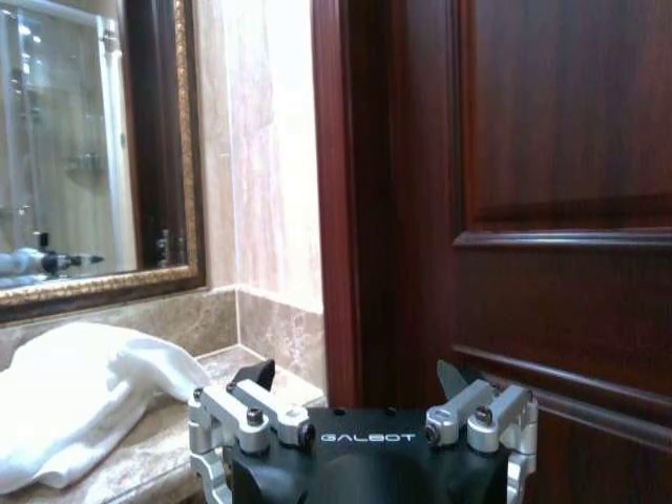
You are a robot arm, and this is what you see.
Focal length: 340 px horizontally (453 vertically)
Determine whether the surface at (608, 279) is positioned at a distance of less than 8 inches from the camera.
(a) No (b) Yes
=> a
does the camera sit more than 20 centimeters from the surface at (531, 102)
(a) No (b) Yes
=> b
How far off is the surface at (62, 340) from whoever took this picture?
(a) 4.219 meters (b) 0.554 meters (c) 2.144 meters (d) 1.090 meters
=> b
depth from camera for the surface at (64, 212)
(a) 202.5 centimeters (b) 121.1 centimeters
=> a
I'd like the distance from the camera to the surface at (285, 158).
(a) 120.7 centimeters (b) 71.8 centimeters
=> b
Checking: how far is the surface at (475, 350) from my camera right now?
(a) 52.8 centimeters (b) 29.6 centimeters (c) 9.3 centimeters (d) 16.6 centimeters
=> a
